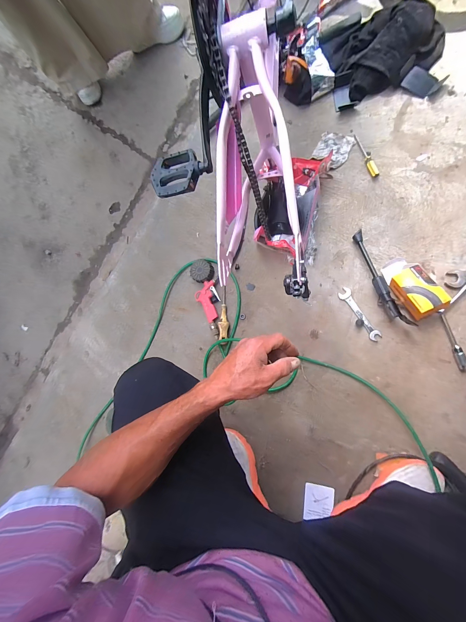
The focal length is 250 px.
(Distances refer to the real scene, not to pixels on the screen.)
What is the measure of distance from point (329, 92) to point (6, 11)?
112.6cm

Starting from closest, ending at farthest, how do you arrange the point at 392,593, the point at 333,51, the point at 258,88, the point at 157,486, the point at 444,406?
1. the point at 392,593
2. the point at 258,88
3. the point at 157,486
4. the point at 444,406
5. the point at 333,51

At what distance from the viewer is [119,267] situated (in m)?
0.97

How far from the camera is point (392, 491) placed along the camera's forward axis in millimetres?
321

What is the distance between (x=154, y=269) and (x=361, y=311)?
0.67 meters

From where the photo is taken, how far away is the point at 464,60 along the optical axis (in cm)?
67.2

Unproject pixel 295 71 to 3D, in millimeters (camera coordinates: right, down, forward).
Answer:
(195, -753, 773)

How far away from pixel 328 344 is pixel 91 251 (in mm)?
1022

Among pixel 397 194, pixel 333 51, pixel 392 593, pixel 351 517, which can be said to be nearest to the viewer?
pixel 392 593

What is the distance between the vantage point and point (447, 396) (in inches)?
22.74

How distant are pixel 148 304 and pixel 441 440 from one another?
878 millimetres

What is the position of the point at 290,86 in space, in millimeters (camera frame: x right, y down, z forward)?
(188, -738, 806)

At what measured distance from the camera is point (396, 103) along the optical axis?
716 millimetres

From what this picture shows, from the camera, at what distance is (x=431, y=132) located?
0.67 meters

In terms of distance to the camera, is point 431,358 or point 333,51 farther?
point 333,51

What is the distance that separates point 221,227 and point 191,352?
1.522 feet

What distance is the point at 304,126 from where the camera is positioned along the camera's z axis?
788 mm

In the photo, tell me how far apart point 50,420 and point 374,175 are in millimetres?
1314

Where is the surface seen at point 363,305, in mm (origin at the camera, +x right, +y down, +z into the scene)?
(342, -13, 644)

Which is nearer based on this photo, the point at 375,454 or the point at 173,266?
the point at 375,454

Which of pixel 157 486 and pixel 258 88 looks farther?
pixel 157 486

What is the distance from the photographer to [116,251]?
1.01 m

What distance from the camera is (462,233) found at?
1.996 feet
